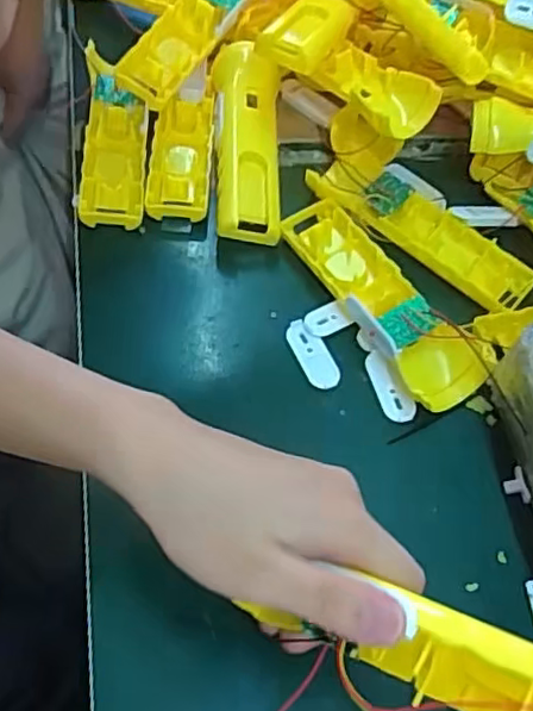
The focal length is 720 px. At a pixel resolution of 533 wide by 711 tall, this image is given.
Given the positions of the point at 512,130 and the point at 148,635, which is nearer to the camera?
the point at 148,635

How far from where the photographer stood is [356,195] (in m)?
0.489

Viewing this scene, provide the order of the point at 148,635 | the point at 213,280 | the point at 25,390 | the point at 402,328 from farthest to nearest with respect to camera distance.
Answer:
1. the point at 213,280
2. the point at 402,328
3. the point at 148,635
4. the point at 25,390

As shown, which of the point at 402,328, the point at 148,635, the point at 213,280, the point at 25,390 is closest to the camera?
the point at 25,390

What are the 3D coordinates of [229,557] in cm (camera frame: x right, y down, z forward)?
(-1.4, 7.4, 25.5)

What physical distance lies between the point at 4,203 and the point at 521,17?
42.0 centimetres

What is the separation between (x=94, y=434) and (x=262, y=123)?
309 mm

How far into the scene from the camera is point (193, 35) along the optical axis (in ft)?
1.782

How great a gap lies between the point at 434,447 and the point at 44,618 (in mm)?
268

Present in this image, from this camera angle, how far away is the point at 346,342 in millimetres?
455

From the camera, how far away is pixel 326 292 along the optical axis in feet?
1.545

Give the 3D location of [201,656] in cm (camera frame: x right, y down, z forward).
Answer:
(-3.4, 15.3, 35.1)

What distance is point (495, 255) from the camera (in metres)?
0.481

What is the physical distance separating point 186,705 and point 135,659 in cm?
3.4

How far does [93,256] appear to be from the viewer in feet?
1.591

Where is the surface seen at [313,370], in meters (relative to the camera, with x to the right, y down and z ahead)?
(0.027, 0.011, 0.439)

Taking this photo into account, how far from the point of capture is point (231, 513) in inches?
10.26

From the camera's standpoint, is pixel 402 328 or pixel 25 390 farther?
pixel 402 328

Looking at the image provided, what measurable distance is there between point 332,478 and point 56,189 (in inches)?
21.59

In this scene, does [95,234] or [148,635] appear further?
[95,234]

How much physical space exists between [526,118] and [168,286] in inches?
10.41

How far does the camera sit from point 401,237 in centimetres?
48.4

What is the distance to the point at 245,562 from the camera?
253 millimetres
